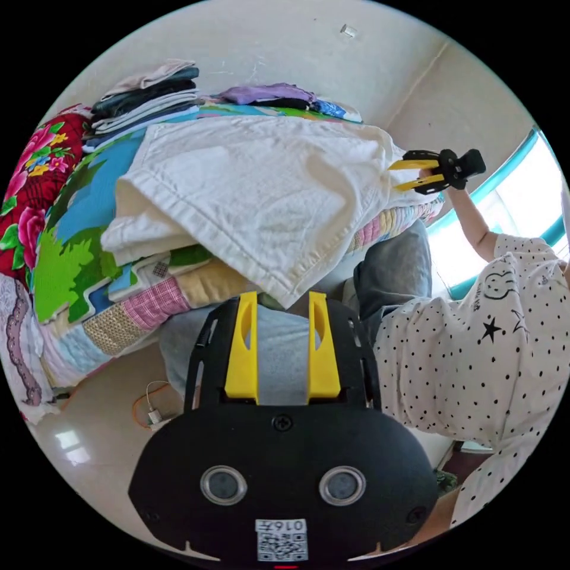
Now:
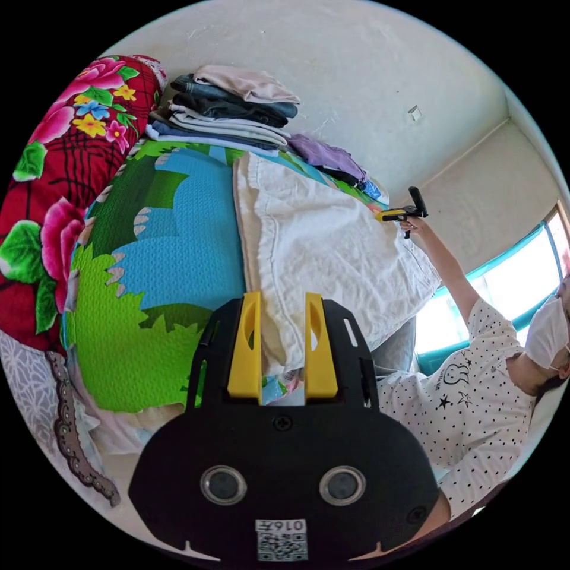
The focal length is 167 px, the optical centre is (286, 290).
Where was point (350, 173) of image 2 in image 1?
[291, 97]
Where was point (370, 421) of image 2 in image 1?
on the gripper
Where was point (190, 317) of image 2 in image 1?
[80, 241]
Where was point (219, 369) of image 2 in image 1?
on the gripper
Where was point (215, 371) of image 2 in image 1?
on the gripper
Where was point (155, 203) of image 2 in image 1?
[80, 188]
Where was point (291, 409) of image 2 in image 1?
on the gripper
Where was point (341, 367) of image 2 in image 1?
on the gripper
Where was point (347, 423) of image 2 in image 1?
on the gripper
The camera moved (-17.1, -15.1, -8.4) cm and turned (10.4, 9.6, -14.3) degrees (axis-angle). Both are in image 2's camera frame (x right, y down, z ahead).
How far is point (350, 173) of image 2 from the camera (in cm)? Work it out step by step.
Same point in image 1: (291, 97)
Lens distortion: too large to triangulate
Depth by eye ≈ 65.3 cm
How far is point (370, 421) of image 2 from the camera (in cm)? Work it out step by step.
Same point in image 1: it moves with the camera, so can't triangulate
Depth by eye ≈ 4.4 cm
